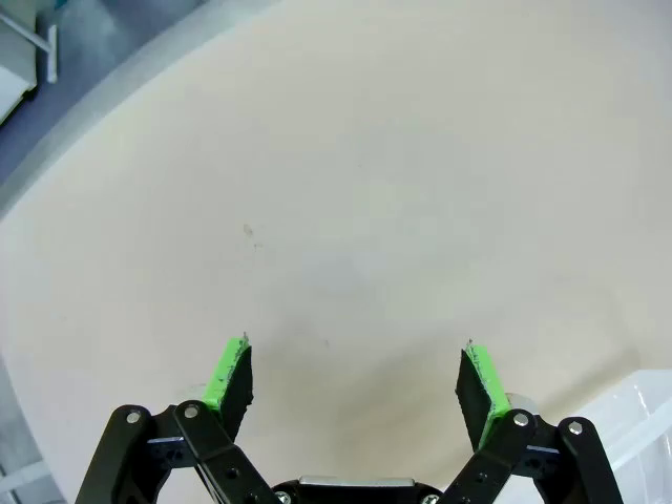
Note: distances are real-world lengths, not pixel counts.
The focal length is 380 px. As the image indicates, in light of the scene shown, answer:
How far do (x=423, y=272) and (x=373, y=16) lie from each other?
0.668 feet

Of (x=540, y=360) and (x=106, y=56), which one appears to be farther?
(x=106, y=56)

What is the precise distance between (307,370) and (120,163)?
0.749 feet

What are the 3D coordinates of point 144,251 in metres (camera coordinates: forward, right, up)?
(0.268, -0.147, 0.005)

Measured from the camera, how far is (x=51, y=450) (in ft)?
0.885

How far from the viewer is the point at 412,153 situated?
9.59 inches

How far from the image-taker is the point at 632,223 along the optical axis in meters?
0.214

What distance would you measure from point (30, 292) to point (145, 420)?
1.027 ft

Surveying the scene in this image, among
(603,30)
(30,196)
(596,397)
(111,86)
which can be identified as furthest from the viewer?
(111,86)

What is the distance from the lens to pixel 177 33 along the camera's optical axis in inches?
50.86

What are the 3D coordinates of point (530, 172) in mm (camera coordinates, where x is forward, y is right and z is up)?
(230, 132, 57)

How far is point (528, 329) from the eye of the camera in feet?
0.724

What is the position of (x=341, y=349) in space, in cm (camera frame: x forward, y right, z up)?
(23.8, 0.4, -5.8)

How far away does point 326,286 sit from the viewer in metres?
0.243

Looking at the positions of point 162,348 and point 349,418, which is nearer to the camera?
point 349,418

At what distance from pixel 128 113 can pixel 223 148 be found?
0.112m

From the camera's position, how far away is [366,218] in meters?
0.244

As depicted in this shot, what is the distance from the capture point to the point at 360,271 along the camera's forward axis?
0.791 ft

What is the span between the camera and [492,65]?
0.790ft

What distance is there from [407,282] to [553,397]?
5.05 inches

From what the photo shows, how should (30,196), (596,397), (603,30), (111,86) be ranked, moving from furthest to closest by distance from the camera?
(111,86) > (30,196) > (603,30) > (596,397)

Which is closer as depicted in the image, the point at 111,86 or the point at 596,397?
the point at 596,397

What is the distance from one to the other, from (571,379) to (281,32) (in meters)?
0.338
